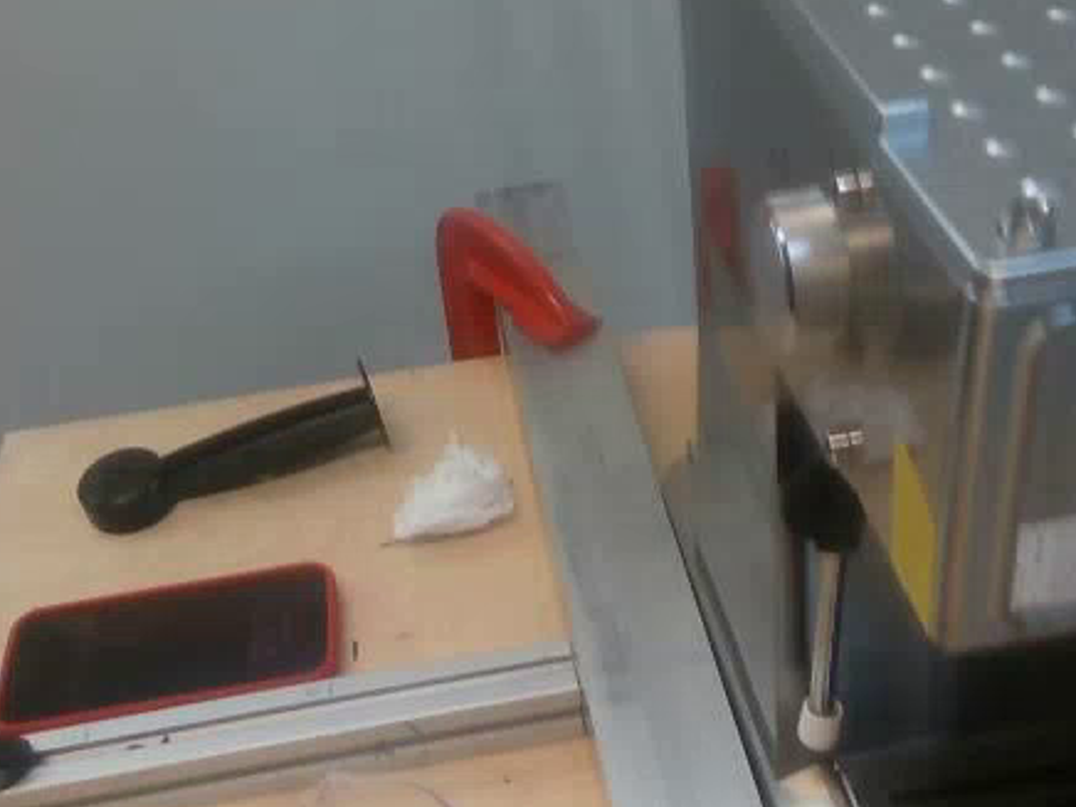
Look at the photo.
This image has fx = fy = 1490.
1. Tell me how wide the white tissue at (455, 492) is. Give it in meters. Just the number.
0.051
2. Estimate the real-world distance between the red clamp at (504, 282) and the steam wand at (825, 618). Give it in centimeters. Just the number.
35.1
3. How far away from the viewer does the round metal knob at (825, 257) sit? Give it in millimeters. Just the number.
341
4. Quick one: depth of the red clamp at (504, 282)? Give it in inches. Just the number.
30.3
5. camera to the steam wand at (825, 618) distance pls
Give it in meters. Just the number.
0.460
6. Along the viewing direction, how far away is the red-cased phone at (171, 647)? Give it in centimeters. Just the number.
66.0
